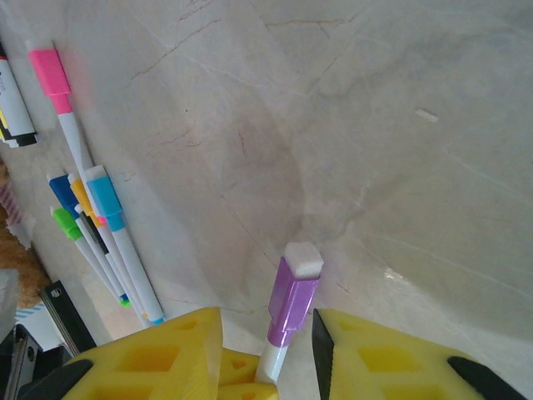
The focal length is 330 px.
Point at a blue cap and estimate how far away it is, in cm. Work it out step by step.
Position in the image: (60, 185)
Edge pixels: (57, 178), (74, 218)
Size in the image = sqrt((74 - 57)**2 + (218 - 178)**2) = 43 px
Actual size ~ 3.3 cm
Distance from the camera = focal length * actual size / size in the image = 330 * 3.3 / 43 = 25.3 cm
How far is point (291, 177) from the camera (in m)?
0.110
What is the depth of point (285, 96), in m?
0.100
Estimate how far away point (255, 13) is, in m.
0.096
